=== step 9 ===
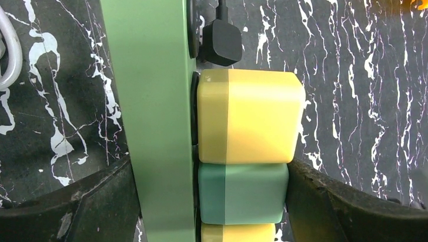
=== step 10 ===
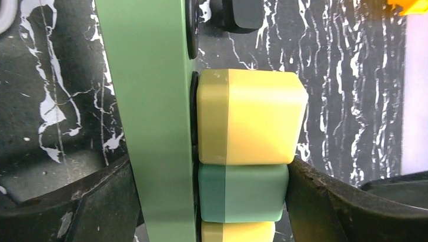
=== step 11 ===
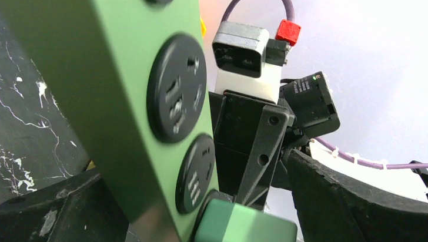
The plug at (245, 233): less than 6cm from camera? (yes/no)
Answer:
No.
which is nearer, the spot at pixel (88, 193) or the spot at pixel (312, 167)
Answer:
spot at pixel (88, 193)
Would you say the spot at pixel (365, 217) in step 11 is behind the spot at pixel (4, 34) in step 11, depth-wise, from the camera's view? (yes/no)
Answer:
No.
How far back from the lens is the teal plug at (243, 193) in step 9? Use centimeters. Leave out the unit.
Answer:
12.0
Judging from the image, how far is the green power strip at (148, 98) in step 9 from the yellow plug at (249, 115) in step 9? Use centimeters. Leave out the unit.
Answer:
4.0
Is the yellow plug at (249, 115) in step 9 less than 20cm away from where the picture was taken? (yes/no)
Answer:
Yes.
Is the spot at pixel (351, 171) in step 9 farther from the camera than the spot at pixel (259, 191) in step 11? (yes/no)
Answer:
Yes.
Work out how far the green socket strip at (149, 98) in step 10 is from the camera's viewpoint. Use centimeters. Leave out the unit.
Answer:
9.3
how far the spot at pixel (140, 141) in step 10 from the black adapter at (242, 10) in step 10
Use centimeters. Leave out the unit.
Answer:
17.4
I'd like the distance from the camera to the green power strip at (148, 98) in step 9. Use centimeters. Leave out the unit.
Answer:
9.5
